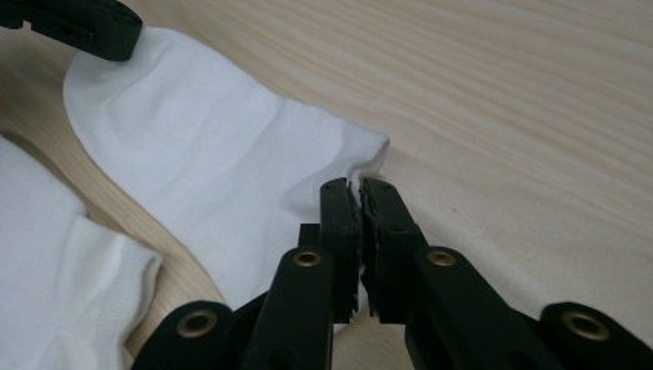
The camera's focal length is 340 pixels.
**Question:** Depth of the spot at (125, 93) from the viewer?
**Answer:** 17.6 cm

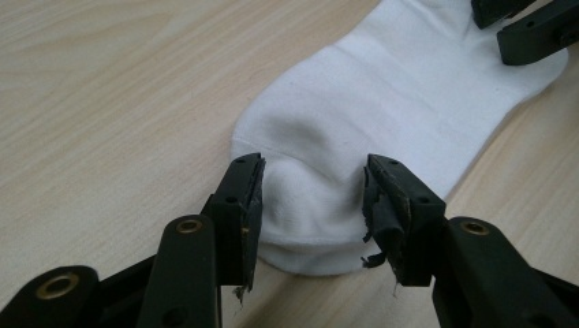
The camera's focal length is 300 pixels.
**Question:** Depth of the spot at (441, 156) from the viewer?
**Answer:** 11.4 cm

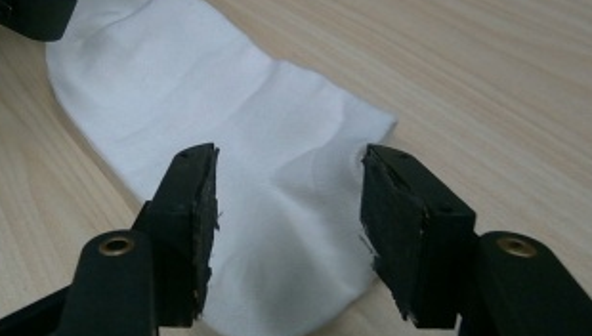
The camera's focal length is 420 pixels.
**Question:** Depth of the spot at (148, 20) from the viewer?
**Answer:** 17.6 cm

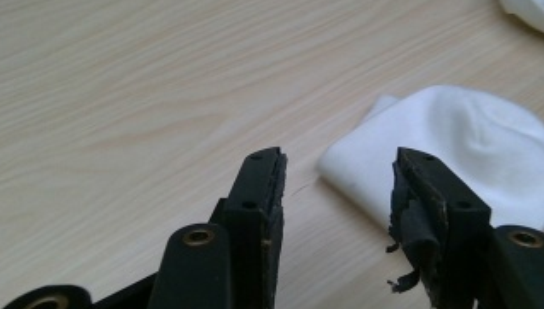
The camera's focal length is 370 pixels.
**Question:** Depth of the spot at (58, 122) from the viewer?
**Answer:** 20.3 cm

